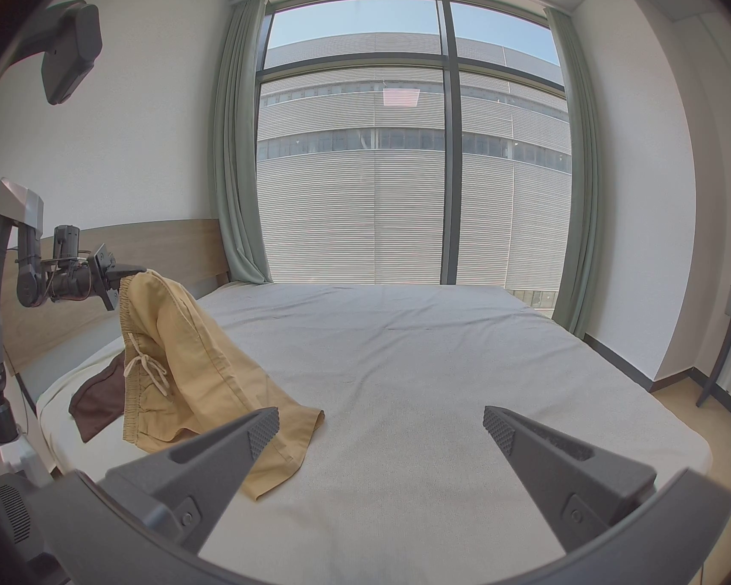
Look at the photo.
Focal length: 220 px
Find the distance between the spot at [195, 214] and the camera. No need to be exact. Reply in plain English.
It's roughly 1.2 m from the lens.

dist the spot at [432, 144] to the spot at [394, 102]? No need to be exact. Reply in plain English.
roughly 0.4 m

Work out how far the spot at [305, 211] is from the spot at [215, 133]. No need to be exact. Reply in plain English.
roughly 0.9 m

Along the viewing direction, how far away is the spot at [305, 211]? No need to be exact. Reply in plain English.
Roughly 1.5 m.

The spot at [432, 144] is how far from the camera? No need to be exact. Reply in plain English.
1.3 m or so.

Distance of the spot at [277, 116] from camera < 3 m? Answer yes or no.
yes

